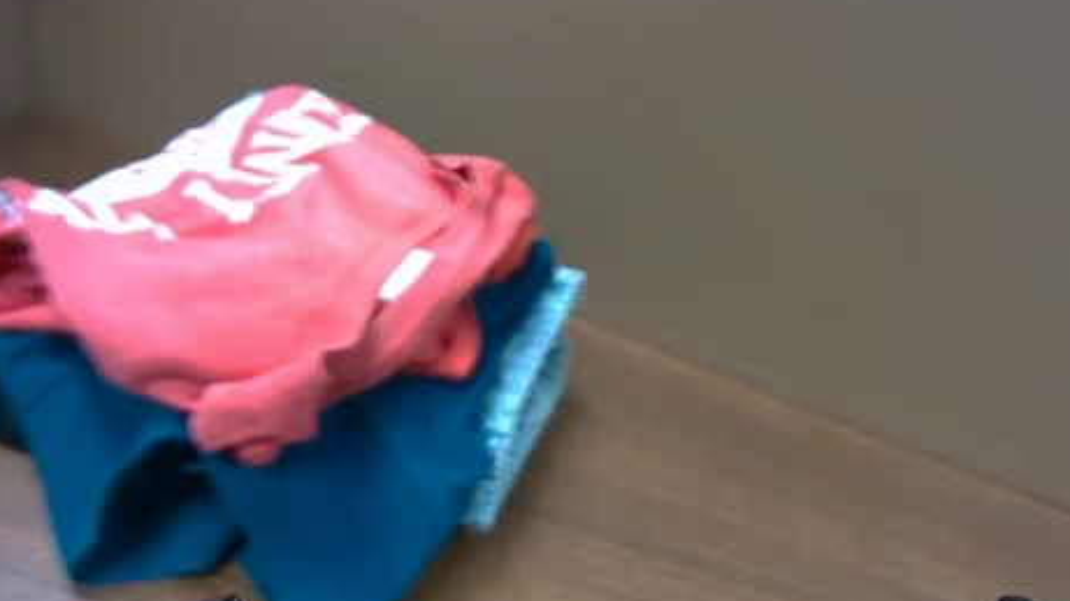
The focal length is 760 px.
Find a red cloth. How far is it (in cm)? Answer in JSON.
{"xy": [214, 261], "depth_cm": 30.7}
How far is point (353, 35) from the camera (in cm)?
55.4
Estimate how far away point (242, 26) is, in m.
0.565
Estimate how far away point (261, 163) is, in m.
0.392
